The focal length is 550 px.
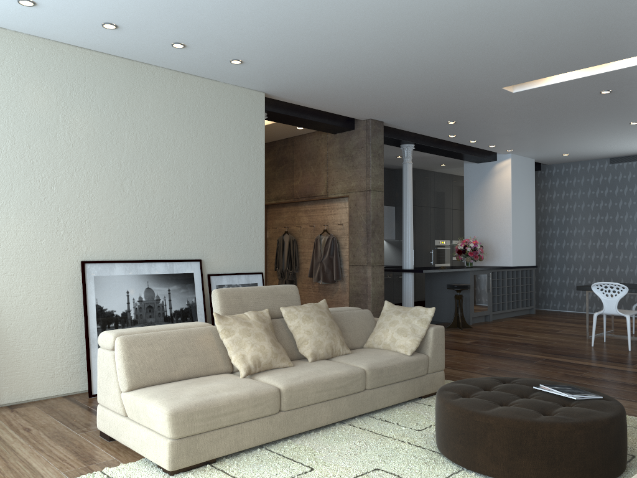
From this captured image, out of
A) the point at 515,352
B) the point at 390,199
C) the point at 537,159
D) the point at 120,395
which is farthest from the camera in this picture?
the point at 390,199

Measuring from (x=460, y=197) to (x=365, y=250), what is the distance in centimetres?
626

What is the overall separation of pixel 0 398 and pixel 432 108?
18.0 feet

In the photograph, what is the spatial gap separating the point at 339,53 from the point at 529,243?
6928 mm

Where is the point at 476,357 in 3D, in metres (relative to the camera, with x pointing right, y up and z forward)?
(1.81, -1.36, 6.32)

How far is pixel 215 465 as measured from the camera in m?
3.09

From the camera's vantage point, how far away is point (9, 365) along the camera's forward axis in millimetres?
4382

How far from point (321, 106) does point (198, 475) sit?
15.9 feet

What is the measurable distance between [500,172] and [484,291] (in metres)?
2.32

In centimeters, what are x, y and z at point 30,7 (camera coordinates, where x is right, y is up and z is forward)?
(-210, 169, 403)

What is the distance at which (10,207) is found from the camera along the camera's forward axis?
4.41 meters

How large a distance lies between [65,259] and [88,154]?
93 centimetres

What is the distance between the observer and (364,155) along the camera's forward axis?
7468 mm

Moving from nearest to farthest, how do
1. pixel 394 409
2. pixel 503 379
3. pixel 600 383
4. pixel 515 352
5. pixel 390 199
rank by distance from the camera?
pixel 503 379
pixel 394 409
pixel 600 383
pixel 515 352
pixel 390 199

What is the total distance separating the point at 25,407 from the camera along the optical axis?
4.32 m

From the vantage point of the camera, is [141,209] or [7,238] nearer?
[7,238]

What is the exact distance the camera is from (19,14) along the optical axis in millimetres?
4132

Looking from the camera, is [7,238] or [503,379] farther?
[7,238]

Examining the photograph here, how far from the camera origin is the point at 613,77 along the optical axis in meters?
5.66

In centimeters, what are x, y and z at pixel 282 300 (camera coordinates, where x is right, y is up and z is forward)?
(-29, -49, 437)

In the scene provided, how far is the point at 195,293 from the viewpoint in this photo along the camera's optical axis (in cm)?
545

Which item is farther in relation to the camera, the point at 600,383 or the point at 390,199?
the point at 390,199

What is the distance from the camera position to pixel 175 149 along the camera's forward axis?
17.8 feet
